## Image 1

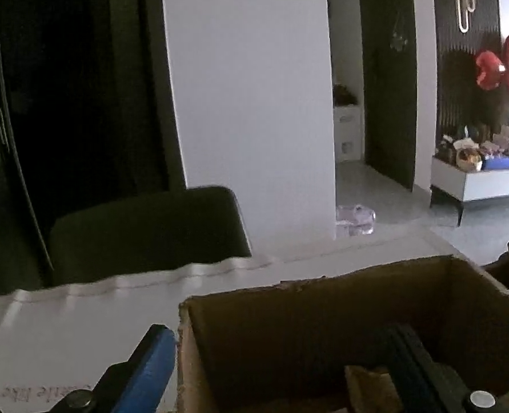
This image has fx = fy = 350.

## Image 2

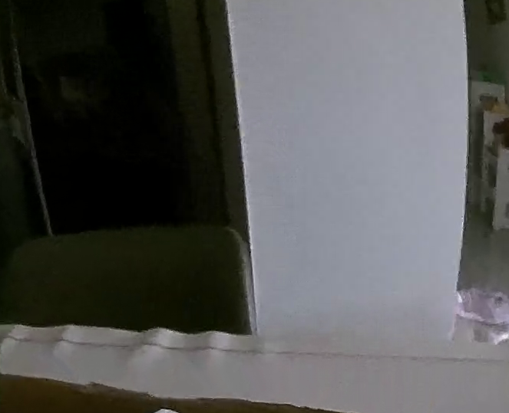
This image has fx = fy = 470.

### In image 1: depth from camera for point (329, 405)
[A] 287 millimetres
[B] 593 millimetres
A

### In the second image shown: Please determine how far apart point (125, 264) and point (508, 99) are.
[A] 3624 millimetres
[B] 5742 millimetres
A

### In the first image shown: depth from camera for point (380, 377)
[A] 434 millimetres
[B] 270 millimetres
B

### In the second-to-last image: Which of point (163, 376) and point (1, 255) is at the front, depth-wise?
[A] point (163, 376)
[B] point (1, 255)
A

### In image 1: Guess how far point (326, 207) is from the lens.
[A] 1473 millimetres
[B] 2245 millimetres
A

